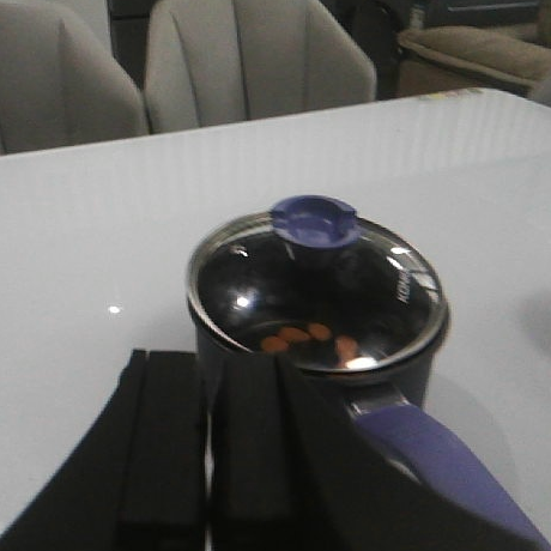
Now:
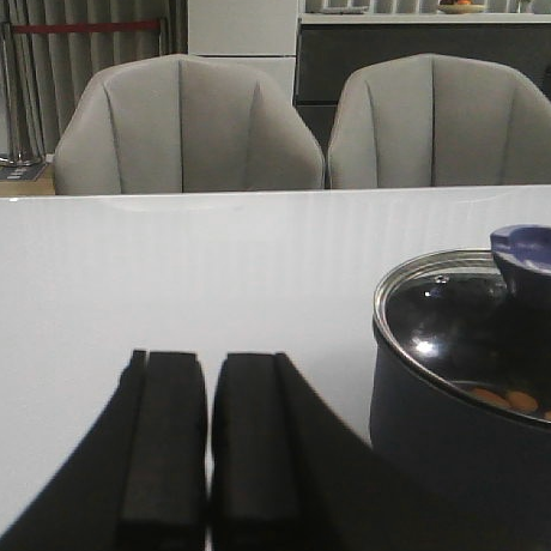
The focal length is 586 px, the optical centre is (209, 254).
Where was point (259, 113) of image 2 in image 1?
[68, 53]
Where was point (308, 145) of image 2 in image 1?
[123, 83]
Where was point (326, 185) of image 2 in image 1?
[148, 121]
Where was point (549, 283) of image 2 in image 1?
[316, 252]
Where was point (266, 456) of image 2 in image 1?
on the gripper
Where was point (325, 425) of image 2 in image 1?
on the gripper
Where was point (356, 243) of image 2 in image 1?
[178, 192]
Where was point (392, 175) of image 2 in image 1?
[209, 105]
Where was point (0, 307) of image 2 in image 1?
out of view
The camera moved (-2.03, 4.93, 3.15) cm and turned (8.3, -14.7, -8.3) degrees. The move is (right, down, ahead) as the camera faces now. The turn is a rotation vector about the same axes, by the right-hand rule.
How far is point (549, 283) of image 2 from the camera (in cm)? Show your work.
In image 1: (316, 252)
Lens distortion: small
With the camera's turn undone = (316, 252) rotated by (-8.3, 14.7, 8.3) degrees = (478, 370)
Disparity in y = 370 - 283 = 87 px
Pixels from centre = 370 - 254 = 116 px
Depth = (focal length × move down - pixels from centre × move ahead) / disparity = (586 × 4.93 - 116 × 3.15) / 87 = (2888.98 - 365.4) / 87 = 2523.58 / 87 = 29.0 cm
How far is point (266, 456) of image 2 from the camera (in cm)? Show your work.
In image 1: it moves with the camera, so can't triangulate
Depth by eye ≈ 8.5 cm
